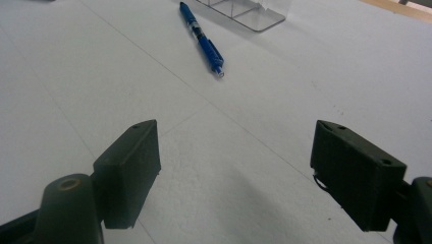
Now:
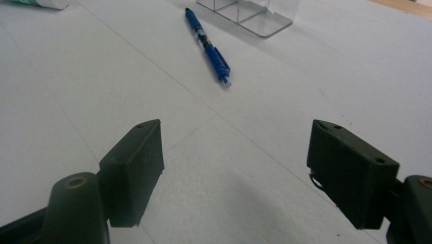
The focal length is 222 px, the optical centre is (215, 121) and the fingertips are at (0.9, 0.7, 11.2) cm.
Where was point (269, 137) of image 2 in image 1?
[262, 126]
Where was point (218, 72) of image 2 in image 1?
[211, 63]
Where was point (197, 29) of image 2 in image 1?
[191, 22]
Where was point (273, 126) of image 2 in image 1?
[266, 115]
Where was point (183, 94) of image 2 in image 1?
[176, 83]
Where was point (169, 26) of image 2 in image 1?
[163, 19]
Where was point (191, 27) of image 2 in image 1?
[185, 20]
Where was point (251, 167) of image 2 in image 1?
[244, 154]
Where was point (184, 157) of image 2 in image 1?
[176, 143]
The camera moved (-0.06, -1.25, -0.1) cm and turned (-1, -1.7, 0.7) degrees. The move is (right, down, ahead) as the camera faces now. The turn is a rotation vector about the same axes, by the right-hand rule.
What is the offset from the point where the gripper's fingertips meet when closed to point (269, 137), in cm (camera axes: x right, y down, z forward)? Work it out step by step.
Same point in image 1: (262, 126)
Lens distortion: small, but the parallax is too slight for a reliable depth
Depth: about 17.1 cm
Right of the camera = (x - centre x) * depth / focal length = (269 - 215) * 17.1 / 222 = 4.2 cm
Down from the camera = (y - centre y) * depth / focal length = (137 - 121) * 17.1 / 222 = 1.2 cm
Offset = (right, down, depth) - fingertips = (4.2, 1.2, 17.1) - (0.9, 0.7, 11.2) = (3.3, 0.5, 5.9) cm
Between the fingers? no
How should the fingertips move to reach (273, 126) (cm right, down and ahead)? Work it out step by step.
Same point in image 1: (266, 115)
Lens distortion: small
With the camera's turn undone = (266, 115) rotated by (1, 1.7, -0.7) degrees = (273, 110)
Disparity in y = 110 - 126 = -16 px
Pixels from centre = 110 - 121 = -11 px
Depth = (focal length * move down - pixels from centre * move ahead) / disparity = (222 * (-1.25) - (-11) * (-0.1)) / (-16) = (-277.5 - 1.1) / (-16) = -278.6 / (-16) = 17.4 cm
Right of the camera = (x - centre x) * depth / focal length = (273 - 215) * 17.4 / 222 = 4.5 cm
Down from the camera = (y - centre y) * depth / focal length = (126 - 121) * 17.4 / 222 = 0.4 cm
Offset = (right, down, depth) - fingertips = (4.5, 0.4, 17.4) - (0.9, 0.7, 11.2) = (3.6, -0.3, 6.2) cm
Between the fingers? no
